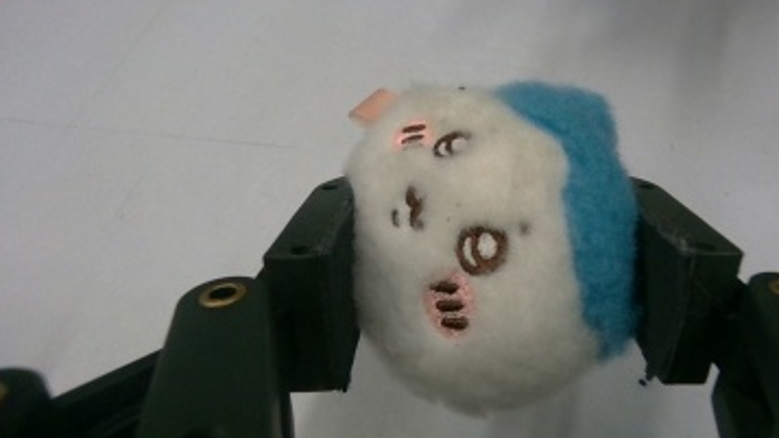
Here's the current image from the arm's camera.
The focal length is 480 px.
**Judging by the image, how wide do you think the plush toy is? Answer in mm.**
Roughly 49 millimeters.

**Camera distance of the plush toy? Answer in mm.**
The camera is 75 millimeters from the plush toy.

